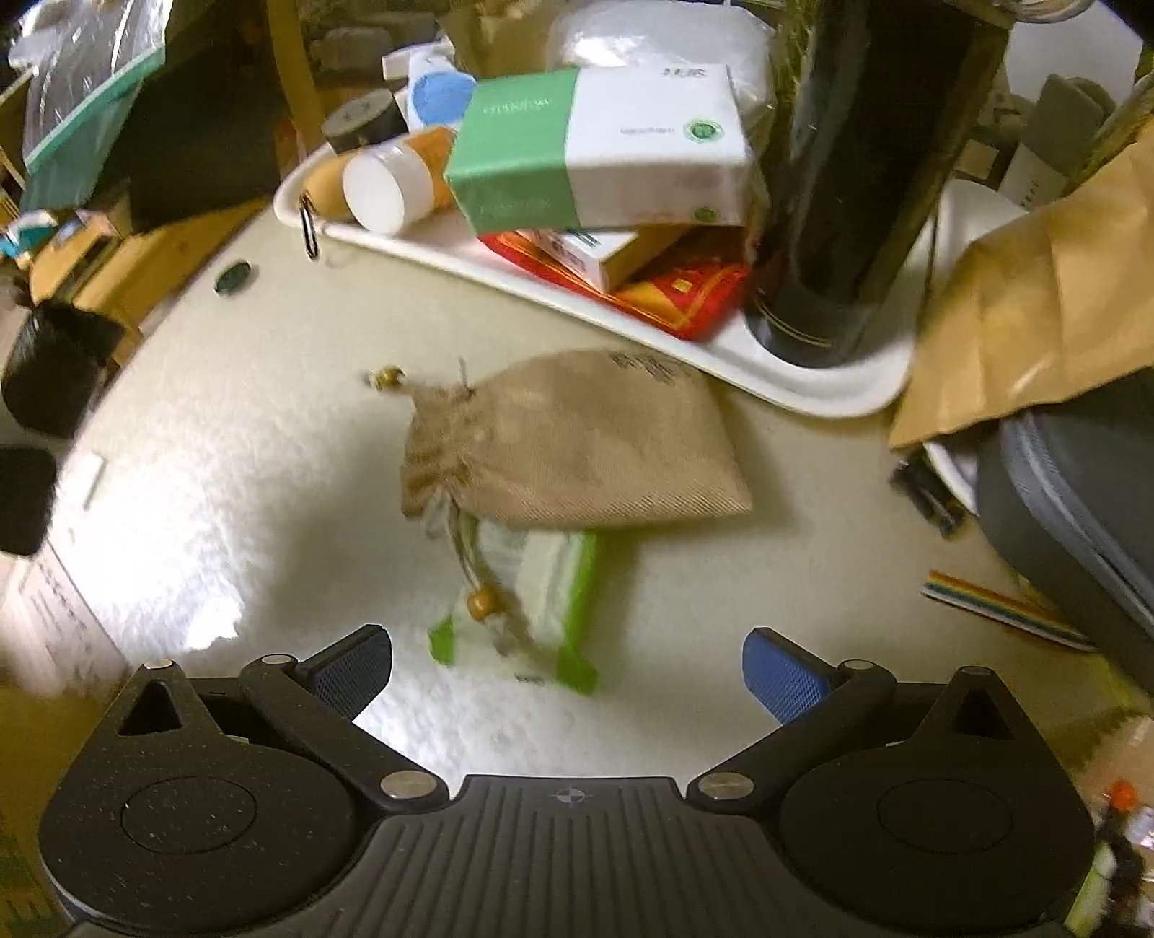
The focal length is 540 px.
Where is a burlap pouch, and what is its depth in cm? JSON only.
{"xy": [577, 442], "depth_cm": 20.3}
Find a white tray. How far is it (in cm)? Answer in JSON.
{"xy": [814, 383], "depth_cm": 23.4}
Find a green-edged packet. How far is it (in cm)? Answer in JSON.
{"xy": [536, 586], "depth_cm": 19.2}
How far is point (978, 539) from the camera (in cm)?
20.5
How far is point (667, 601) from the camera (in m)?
0.211
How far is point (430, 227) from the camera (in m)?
0.285
